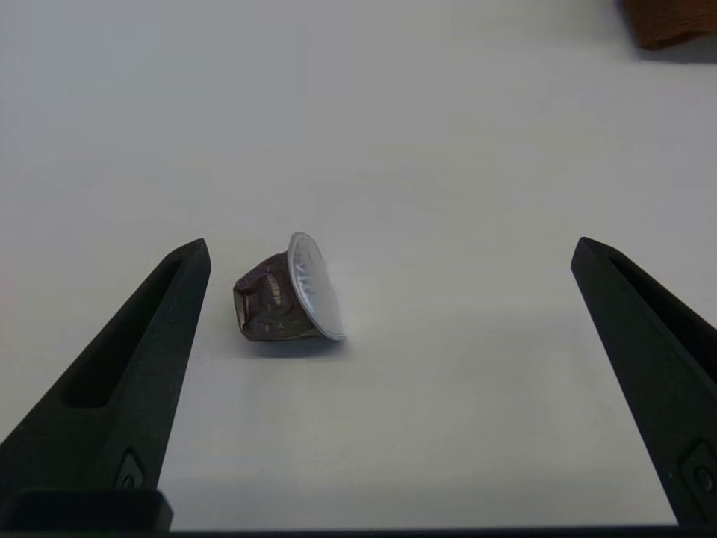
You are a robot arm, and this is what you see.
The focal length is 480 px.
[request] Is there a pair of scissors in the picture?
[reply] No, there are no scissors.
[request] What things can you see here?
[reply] A crumpled brown coffee capsule with a silvery lid, part of a brown object in the top right corner, a white surface and the gripper's two dark jaws.
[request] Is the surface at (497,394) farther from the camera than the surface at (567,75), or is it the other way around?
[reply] the surface at (567,75)
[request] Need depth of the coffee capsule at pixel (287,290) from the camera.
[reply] 14.3 centimeters
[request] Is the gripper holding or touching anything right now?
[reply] No, its jaws are open and not holding anything.
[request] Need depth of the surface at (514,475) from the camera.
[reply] 13.9 centimeters
